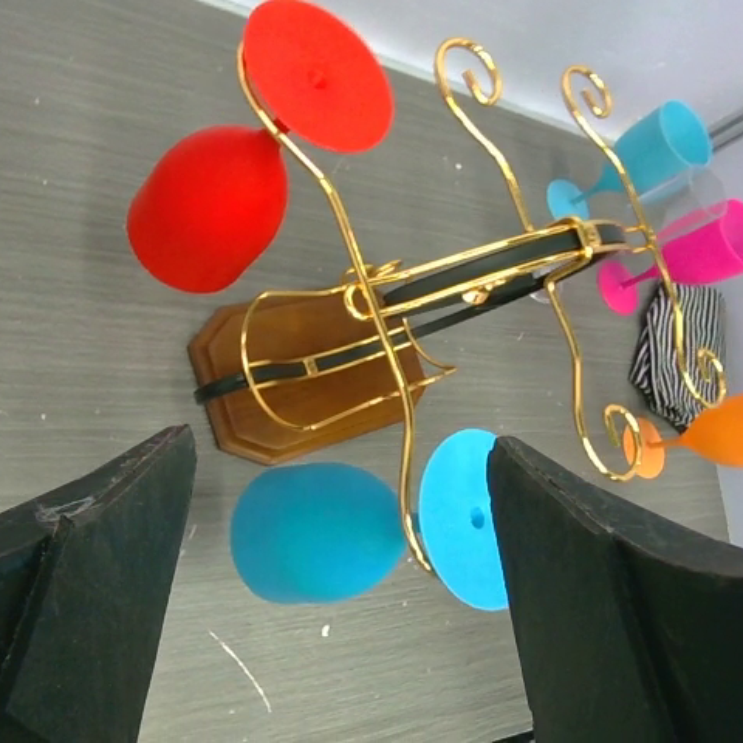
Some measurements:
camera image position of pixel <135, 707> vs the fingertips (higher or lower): Lower.
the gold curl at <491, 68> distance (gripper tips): 29.0 centimeters.
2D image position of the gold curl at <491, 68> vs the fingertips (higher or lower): Higher.
